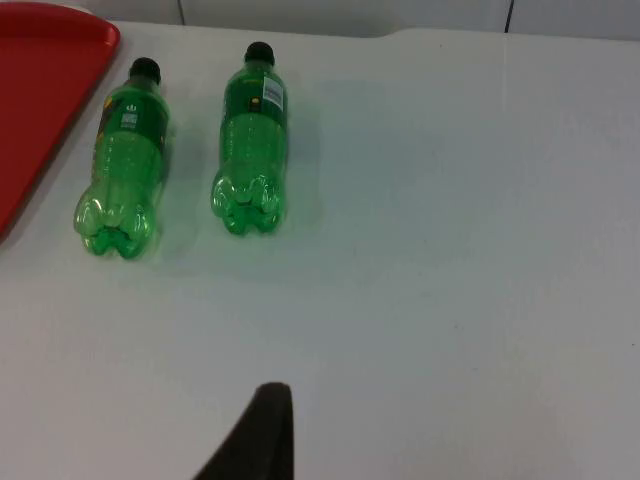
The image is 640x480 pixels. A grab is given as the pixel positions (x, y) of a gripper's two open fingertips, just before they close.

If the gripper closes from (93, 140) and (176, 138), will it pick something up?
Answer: Yes

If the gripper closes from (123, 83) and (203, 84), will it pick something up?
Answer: No

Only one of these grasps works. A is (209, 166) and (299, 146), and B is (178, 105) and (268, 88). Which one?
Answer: A

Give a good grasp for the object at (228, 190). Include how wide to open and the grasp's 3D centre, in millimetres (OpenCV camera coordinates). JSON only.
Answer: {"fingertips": [[210, 146], [298, 145]], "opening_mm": 79, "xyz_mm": [-58, -101, 554]}

